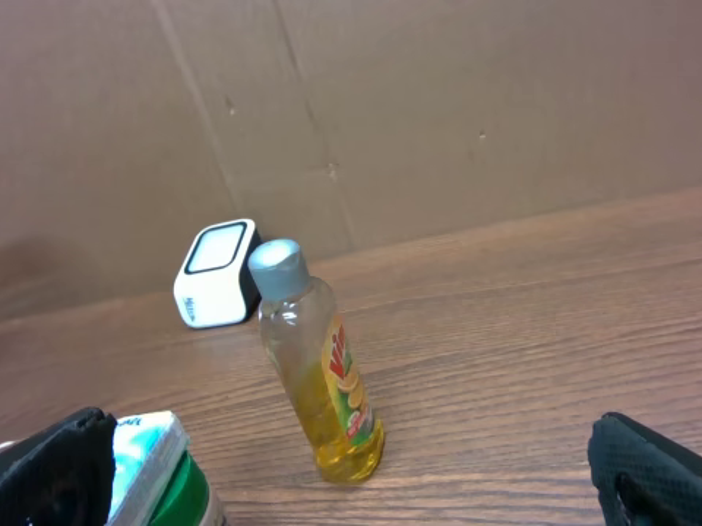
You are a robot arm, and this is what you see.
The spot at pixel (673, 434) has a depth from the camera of 27cm.
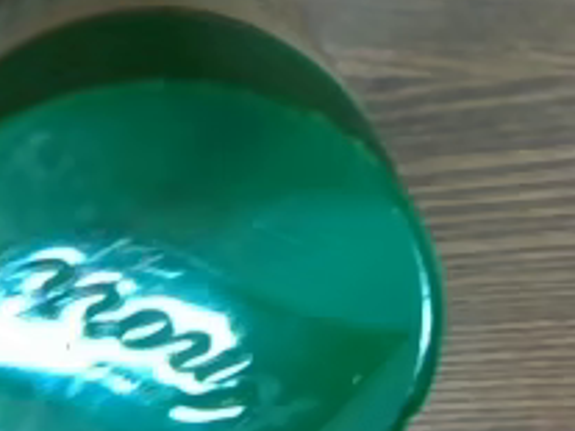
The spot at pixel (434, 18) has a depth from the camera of 18cm.
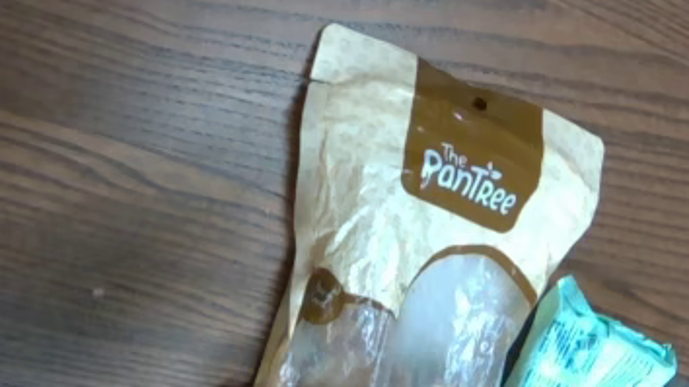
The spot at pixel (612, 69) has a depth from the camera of 32cm.
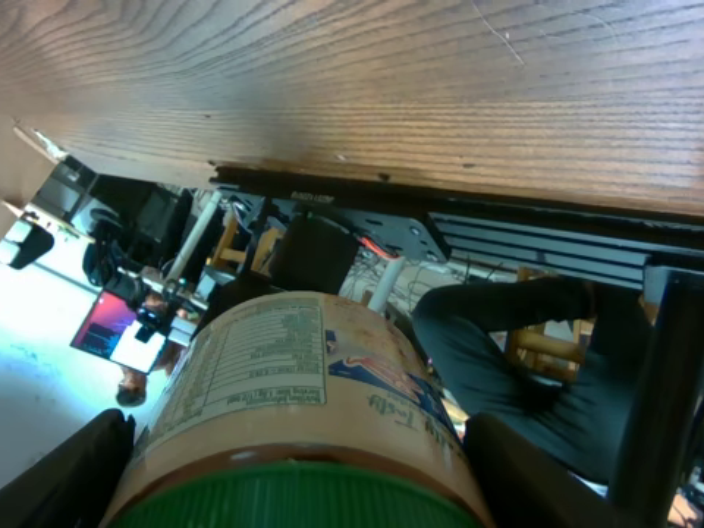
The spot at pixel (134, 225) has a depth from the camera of 343cm.
